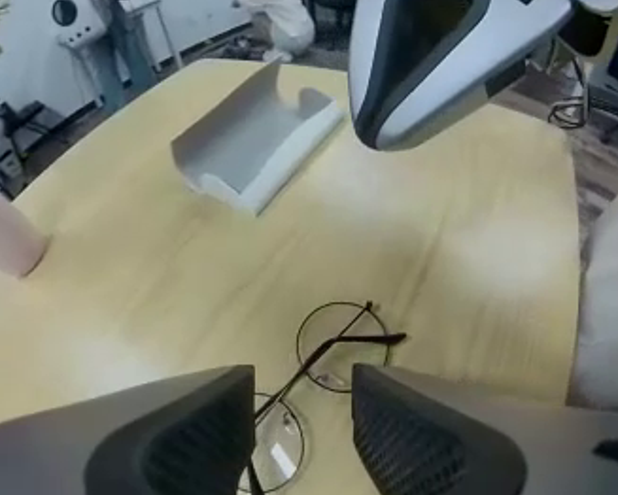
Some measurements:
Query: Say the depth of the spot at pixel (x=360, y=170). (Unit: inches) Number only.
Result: 10.0
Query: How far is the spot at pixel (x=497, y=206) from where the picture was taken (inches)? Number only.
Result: 8.5
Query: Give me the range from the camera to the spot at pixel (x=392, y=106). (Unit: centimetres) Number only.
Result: 12.1
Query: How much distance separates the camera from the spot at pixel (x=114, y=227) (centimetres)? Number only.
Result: 25.2
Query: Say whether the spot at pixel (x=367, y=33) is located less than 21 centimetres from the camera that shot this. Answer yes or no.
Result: Yes.
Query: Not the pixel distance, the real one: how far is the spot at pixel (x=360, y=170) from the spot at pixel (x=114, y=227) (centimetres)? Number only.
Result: 24.6
